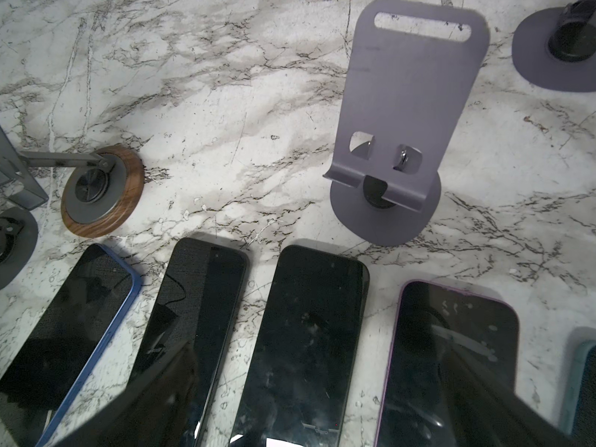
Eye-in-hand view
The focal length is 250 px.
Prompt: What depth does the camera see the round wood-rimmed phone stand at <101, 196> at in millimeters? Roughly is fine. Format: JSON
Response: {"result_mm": 249}

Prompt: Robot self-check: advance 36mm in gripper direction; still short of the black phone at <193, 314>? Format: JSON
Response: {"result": true}

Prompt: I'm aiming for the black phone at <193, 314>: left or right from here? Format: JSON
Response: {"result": "left"}

